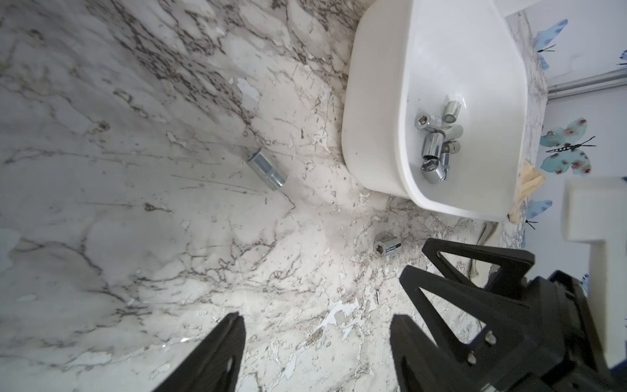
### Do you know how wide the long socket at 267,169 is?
It measures about 0.6 inches.

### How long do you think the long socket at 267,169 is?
Approximately 1.0 inches.

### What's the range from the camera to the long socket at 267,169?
The depth is 5.3 inches.

